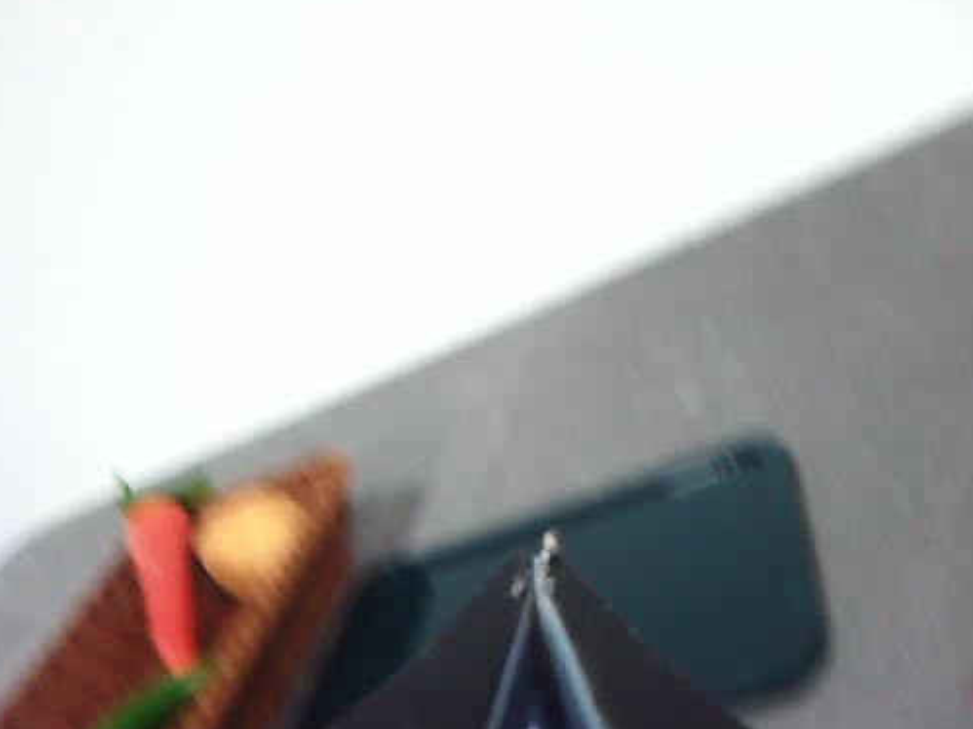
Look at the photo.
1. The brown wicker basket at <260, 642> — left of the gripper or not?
yep
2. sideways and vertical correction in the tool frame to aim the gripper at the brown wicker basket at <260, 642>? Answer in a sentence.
It's 13.5 centimeters left and 19.3 centimeters down in the gripper's frame.
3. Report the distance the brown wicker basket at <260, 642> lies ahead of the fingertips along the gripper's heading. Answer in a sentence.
Only counting the approach direction, the brown wicker basket at <260, 642> is forward of the fingertip plane by 25.9 centimeters.
